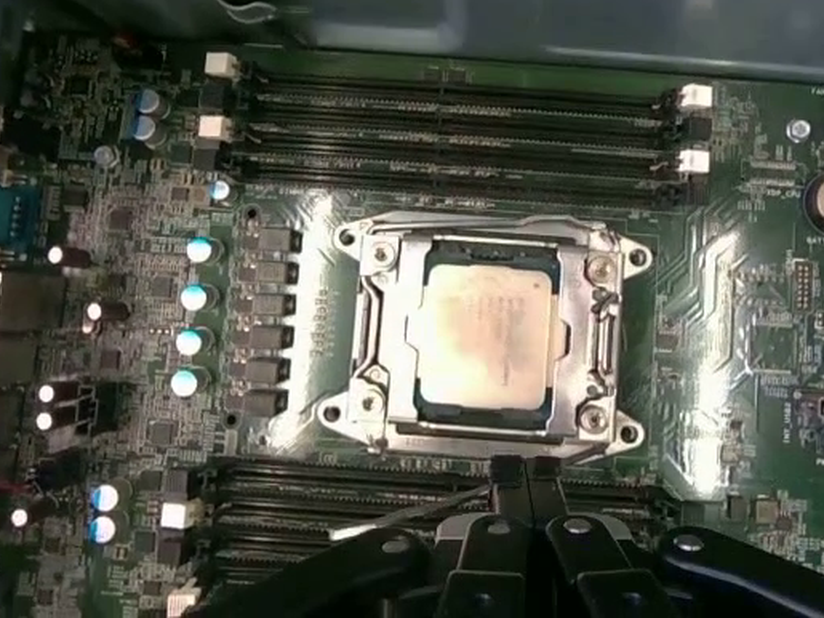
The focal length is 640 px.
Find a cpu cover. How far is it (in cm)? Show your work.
Location: (583, 314)
Endpoints: (468, 458), (479, 217)
Size in the image = √((479 - 468)² + (458 - 217)²) = 241 px
Physical size ≈ 7.6 cm
Distance = focal length · physical size / size in the image = 640 · 7.6 / 241 = 20.2 cm
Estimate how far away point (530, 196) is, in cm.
20.6
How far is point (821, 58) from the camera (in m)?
0.198
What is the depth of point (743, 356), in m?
0.203
